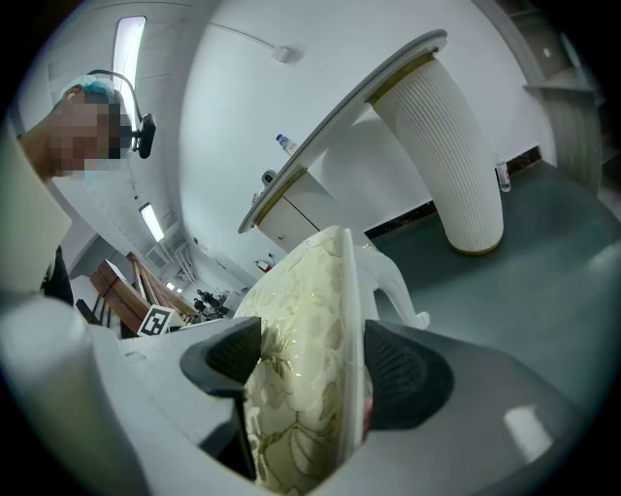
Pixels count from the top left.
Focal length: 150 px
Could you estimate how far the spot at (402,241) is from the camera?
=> 58 centimeters
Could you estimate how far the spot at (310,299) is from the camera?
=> 9 centimeters
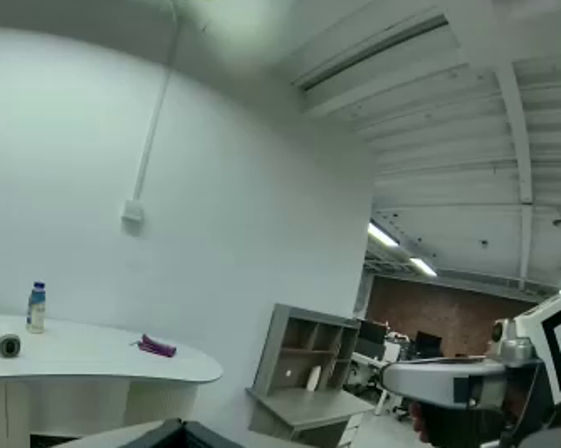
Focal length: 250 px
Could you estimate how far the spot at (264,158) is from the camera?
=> 171 centimeters
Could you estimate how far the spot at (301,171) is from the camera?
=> 194 centimeters
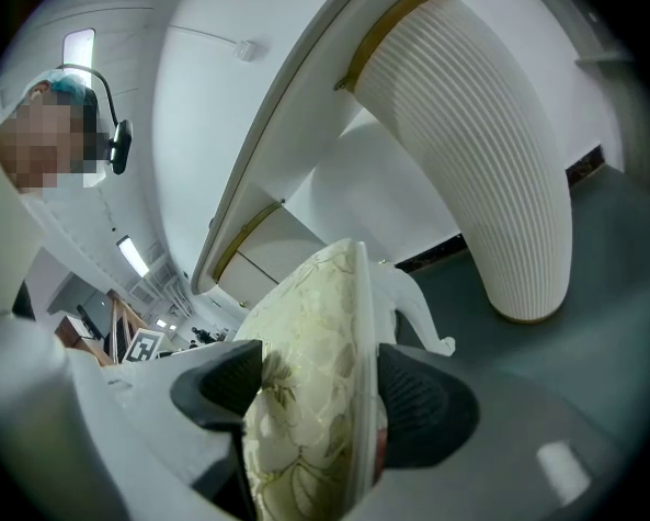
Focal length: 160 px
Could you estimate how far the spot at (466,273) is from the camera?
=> 49 centimeters
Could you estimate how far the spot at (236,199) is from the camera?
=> 24 centimeters
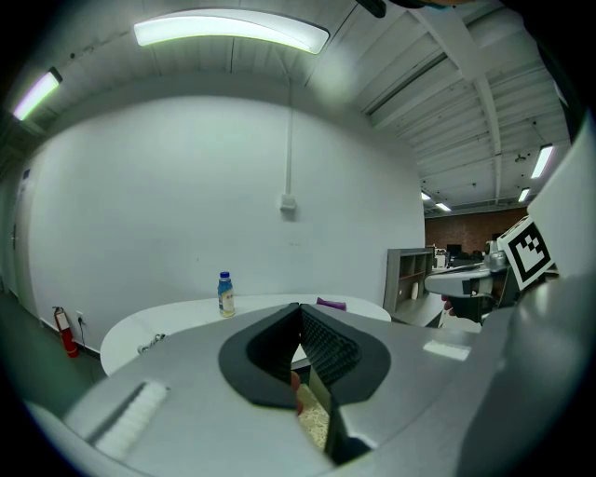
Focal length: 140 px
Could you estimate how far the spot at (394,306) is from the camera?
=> 123 centimeters
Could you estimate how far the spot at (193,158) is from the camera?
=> 72 centimeters
